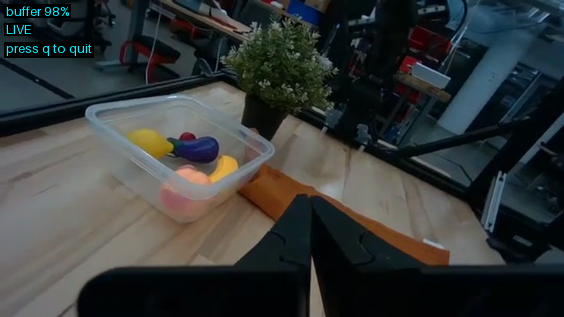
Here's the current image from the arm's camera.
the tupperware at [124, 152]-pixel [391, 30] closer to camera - The tupperware at [124, 152]
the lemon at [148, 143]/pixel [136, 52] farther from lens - Pixel [136, 52]
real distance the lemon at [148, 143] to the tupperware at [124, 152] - 69 mm
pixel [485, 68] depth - 4392 mm
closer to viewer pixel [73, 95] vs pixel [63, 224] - Pixel [63, 224]
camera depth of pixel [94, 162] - 321 mm
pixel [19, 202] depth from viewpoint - 246 mm
